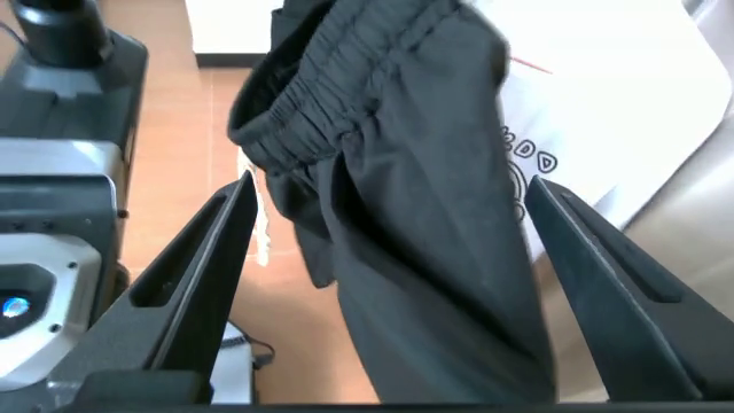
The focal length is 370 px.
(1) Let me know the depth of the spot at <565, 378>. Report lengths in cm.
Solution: 78.7cm.
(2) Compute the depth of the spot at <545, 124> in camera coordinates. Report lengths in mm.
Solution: 541mm.
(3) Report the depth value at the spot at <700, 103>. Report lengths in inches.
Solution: 17.7in.
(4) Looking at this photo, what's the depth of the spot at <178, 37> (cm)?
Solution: 200.4cm.
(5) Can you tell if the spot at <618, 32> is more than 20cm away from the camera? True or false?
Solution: True.
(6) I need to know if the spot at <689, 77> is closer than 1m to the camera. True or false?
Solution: True.
